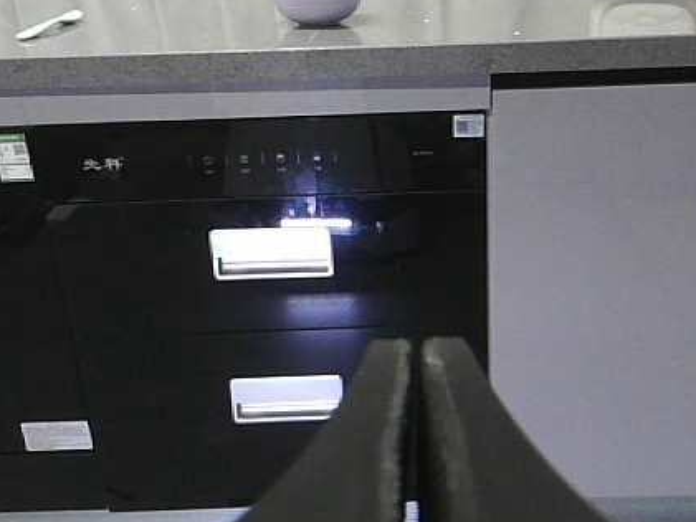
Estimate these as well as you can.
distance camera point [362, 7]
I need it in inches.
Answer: Approximately 50.3 inches
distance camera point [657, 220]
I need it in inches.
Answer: Approximately 42.7 inches
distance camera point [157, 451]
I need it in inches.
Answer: Approximately 51.2 inches
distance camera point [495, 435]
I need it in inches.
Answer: Approximately 3.6 inches
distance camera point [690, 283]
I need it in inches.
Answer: Approximately 43.3 inches
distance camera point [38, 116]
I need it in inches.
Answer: Approximately 42.2 inches
